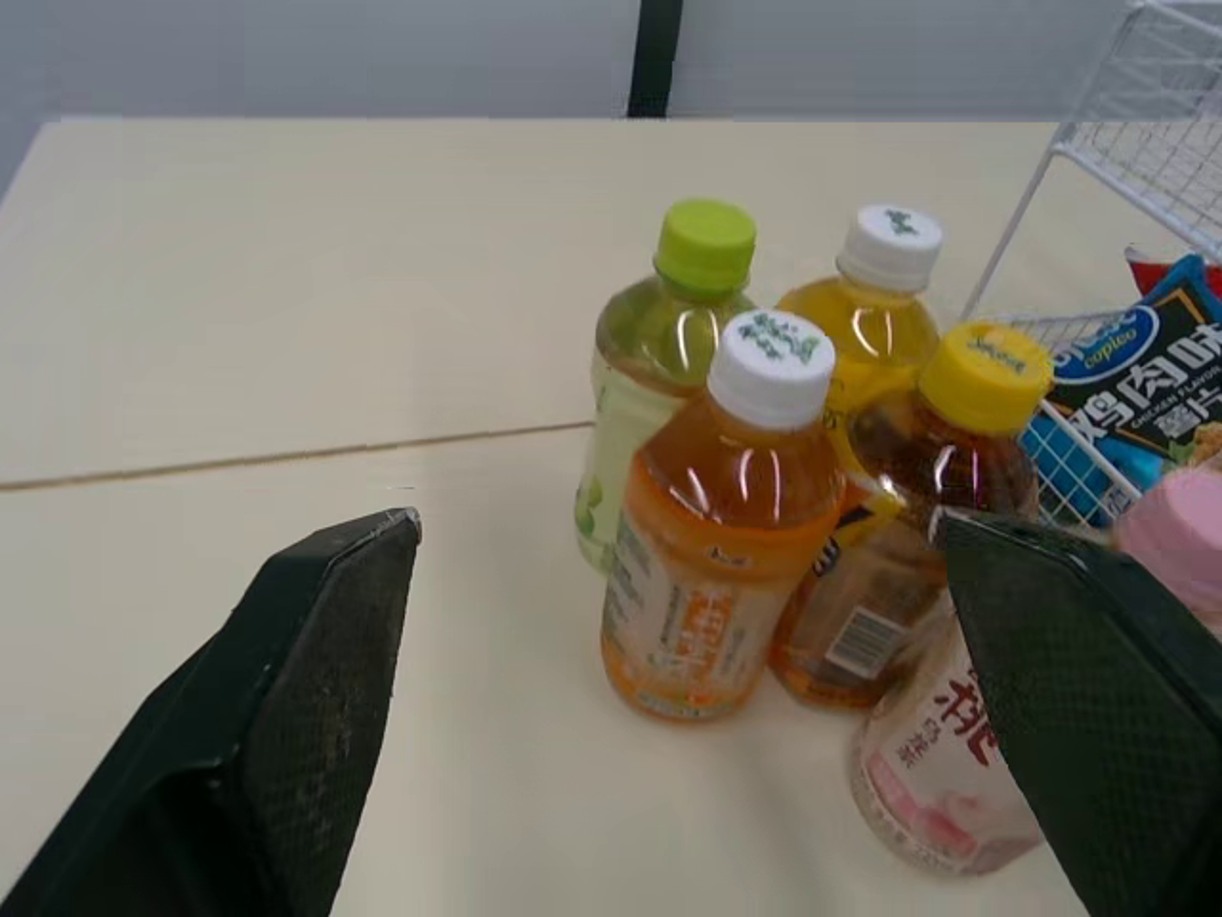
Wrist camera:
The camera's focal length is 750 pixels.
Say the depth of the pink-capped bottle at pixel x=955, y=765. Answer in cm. It's 21.0 centimeters away.
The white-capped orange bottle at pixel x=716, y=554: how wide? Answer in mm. Close to 57 millimeters.
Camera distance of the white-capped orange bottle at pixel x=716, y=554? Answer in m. It's about 0.204 meters away.
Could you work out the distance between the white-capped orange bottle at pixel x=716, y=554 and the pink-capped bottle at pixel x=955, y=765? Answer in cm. It's about 9.1 centimeters.
